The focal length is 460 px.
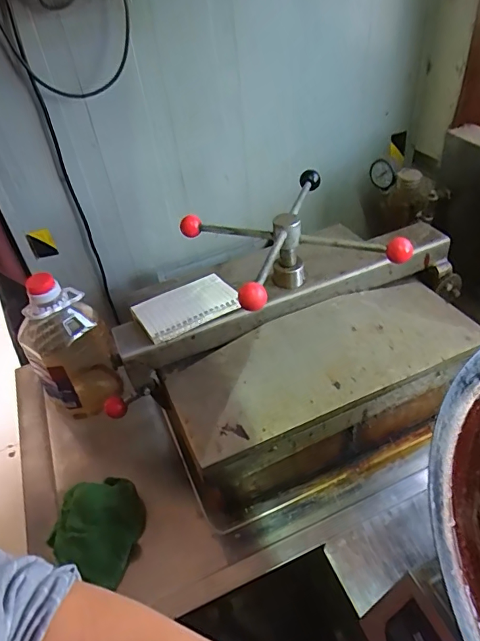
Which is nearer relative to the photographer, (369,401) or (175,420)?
(369,401)

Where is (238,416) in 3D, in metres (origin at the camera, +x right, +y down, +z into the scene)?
(-0.002, 0.125, 0.592)

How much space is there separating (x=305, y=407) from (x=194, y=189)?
23.67 inches

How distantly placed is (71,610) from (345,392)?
1.358ft

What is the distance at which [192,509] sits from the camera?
67.8cm

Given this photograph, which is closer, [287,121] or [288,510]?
[288,510]

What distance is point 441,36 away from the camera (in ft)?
2.95

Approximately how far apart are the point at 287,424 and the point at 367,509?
0.19 m

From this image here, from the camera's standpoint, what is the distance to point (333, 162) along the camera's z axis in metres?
1.07

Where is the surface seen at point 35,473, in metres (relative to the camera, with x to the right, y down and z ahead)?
(-0.333, 0.249, 0.746)

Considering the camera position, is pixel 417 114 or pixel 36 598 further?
pixel 417 114

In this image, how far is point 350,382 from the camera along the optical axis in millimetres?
620

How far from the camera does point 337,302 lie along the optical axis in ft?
2.28

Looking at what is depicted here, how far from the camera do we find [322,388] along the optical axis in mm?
612

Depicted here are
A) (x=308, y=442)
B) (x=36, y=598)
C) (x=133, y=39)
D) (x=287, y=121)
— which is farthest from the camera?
(x=287, y=121)

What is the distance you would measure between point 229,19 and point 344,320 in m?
0.58

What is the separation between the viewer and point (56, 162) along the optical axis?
117.3 cm

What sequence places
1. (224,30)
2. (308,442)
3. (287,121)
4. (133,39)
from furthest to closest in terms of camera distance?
(287,121), (224,30), (133,39), (308,442)

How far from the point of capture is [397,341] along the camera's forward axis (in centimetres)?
65.7

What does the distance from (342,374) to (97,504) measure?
15.31 inches

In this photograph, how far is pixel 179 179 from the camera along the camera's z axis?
1012mm

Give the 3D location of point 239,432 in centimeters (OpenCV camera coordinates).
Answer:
(-0.1, 14.1, 57.7)

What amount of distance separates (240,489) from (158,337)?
0.802ft
